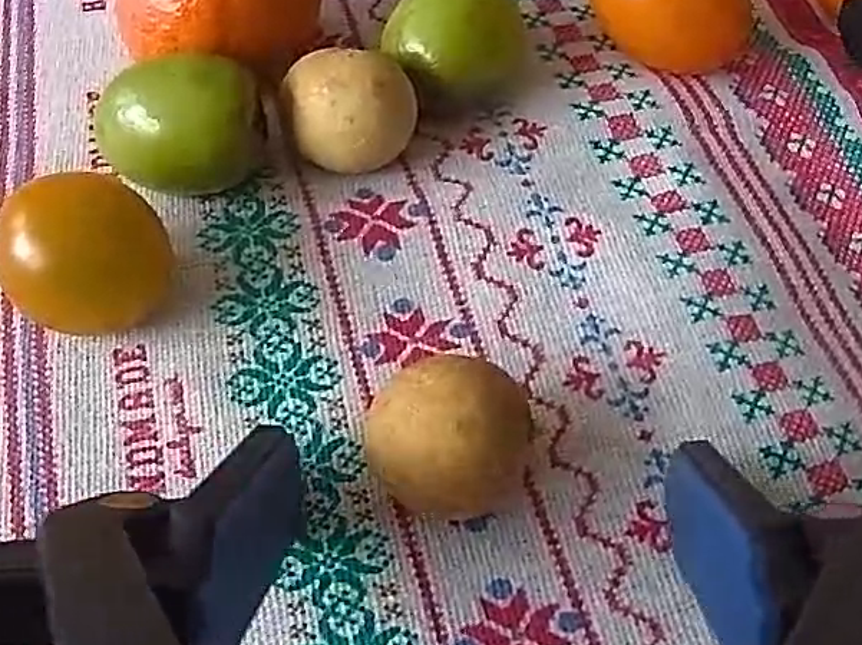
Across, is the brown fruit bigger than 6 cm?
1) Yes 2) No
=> 2)
